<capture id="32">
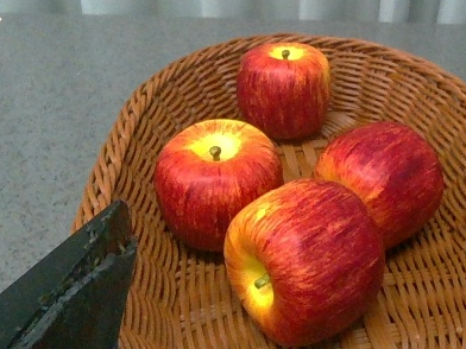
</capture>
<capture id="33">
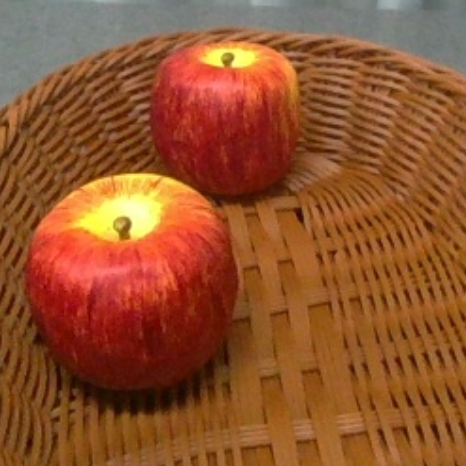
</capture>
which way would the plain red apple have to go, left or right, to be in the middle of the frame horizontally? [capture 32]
left
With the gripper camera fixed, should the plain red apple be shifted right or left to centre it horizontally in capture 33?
right
